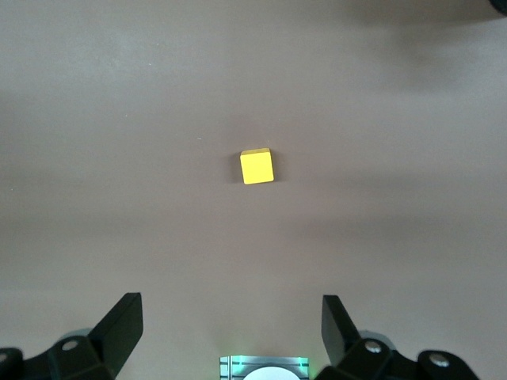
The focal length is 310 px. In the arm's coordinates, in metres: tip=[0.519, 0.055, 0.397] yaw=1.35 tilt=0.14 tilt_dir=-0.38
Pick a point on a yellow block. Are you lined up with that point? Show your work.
Yellow block: pixel (256, 161)
Spot straight below the gripper: (251, 174)
Gap right in the picture ≈ 0.009 m
Gap up in the picture ≈ 0.020 m
Picture right, in the arm's axes = (cos(yaw), sin(yaw)) = (cos(1.35), sin(1.35)) = (0.219, 0.976)
Picture up, in the arm's axes = (-sin(yaw), cos(yaw)) = (-0.976, 0.219)
Move = gap right × picture right + gap up × picture up = 0.009 × (0.219, 0.976) + 0.020 × (-0.976, 0.219) = (-0.018, 0.013) m
Goal = tip + move = (0.519, 0.055) + (-0.018, 0.013) = (0.501, 0.068) m
Distance to move = √((-0.018)² + 0.013²) = 0.022 m
Lined up (within 0.02 m)? 0.022 ≥ 0.02, so no
